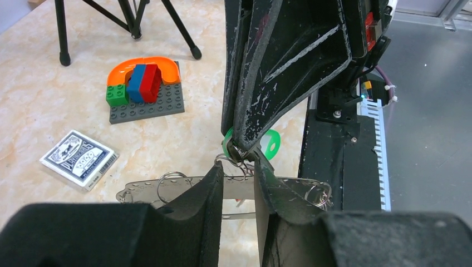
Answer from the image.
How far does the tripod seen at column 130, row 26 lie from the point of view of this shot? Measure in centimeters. Maybe 50.4 centimeters.
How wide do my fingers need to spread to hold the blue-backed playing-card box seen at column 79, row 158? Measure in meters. Somewhere near 0.066 meters.
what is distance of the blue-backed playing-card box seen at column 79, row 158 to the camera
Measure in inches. Roughly 14.0 inches.
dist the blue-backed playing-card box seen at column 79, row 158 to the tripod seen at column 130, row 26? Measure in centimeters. Somewhere around 30.4 centimeters.
